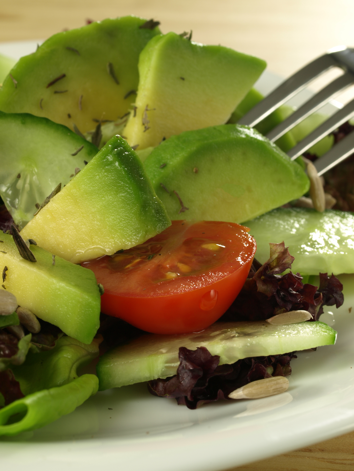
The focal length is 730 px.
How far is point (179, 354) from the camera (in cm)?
12.0
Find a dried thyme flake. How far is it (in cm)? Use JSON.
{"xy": [21, 245], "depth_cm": 12.1}
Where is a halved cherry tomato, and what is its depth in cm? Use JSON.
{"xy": [177, 277], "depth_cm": 12.4}
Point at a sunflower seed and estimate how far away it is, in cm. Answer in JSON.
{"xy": [261, 388], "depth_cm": 12.0}
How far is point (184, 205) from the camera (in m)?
0.143
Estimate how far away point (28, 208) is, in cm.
14.0
